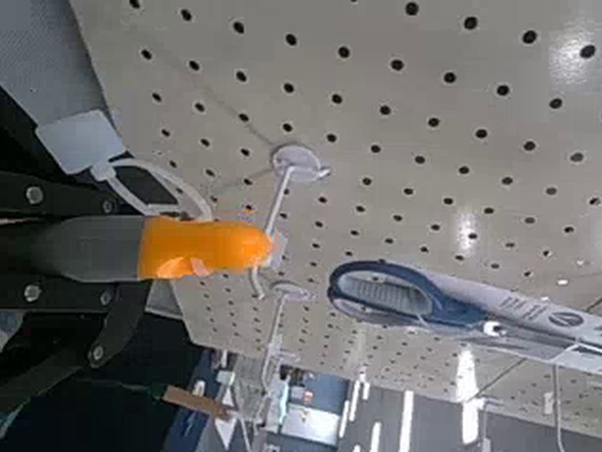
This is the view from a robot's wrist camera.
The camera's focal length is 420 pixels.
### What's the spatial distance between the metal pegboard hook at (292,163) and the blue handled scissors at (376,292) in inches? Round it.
About 4 inches.

